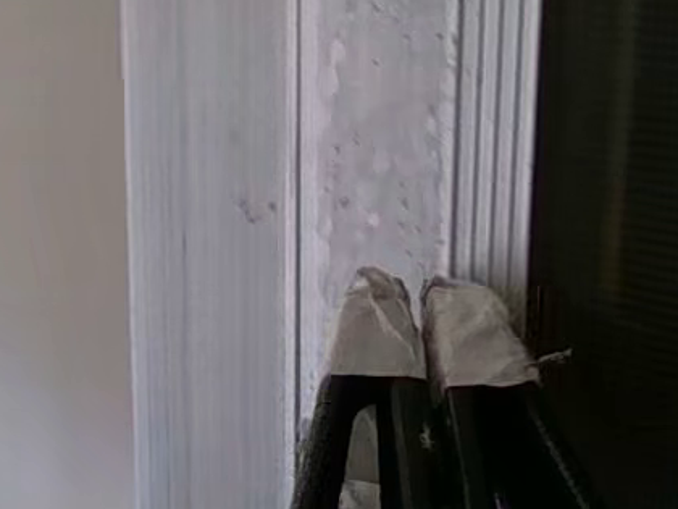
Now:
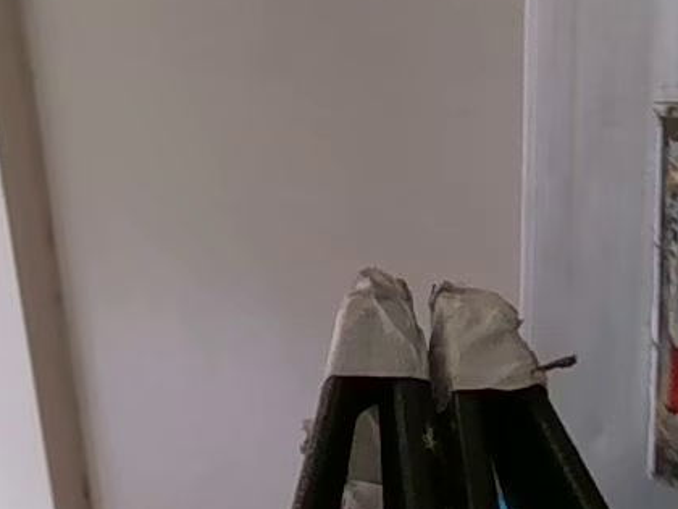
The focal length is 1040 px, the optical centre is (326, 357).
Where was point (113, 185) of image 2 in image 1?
out of view
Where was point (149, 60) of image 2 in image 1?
out of view
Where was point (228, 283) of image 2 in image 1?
out of view
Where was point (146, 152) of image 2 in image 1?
out of view
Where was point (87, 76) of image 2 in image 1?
out of view
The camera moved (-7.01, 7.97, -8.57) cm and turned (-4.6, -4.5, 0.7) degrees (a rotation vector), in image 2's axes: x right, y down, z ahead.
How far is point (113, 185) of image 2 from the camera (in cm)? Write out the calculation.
Match in image 1: out of view, so can't triangulate
Estimated depth ≈ 71.0 cm
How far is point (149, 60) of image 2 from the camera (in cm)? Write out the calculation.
Match in image 1: out of view, so can't triangulate
Estimated depth ≈ 64.9 cm
